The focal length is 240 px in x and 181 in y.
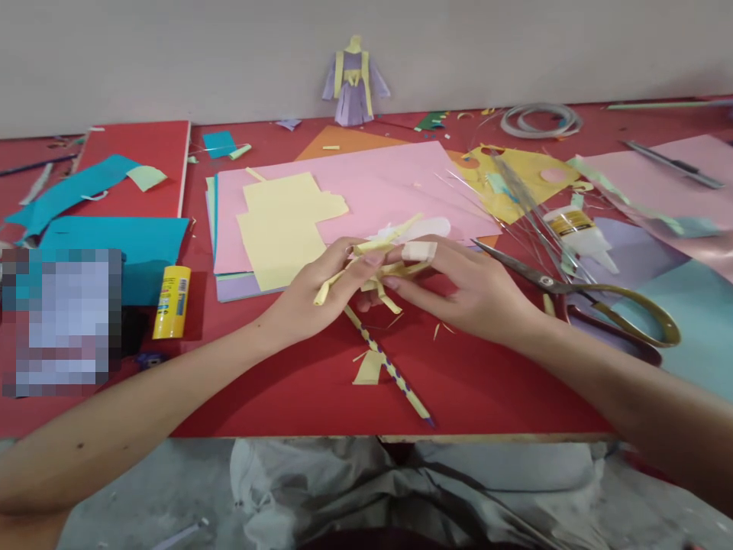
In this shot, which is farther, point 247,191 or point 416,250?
point 247,191

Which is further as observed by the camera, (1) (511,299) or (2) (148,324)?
(2) (148,324)

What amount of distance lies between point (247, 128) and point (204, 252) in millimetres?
292

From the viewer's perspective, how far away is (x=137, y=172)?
0.905 feet

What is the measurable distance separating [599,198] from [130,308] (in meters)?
0.57

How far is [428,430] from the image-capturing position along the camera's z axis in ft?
0.70

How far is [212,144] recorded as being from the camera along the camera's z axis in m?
0.33

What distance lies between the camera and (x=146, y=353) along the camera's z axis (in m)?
0.20

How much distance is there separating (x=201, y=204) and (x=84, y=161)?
0.650 ft

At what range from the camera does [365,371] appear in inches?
8.78

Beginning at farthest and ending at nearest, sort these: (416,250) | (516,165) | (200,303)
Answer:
(516,165) → (200,303) → (416,250)

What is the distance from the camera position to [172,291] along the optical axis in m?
0.21

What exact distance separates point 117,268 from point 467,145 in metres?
0.49

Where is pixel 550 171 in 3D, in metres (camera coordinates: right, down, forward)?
(0.231, -0.178, 0.357)

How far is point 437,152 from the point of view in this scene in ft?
1.18

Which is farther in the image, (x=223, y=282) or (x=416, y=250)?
(x=223, y=282)

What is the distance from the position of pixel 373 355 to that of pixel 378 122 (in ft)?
1.46

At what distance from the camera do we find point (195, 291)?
23.7 centimetres

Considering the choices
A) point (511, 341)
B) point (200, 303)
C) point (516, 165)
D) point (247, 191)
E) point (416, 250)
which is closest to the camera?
point (416, 250)

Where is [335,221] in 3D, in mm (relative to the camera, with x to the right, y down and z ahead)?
(-38, -87, 286)

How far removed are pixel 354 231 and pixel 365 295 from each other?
114mm

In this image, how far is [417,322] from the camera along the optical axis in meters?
0.25

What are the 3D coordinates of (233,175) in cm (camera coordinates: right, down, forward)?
(-18.4, -18.4, 30.1)
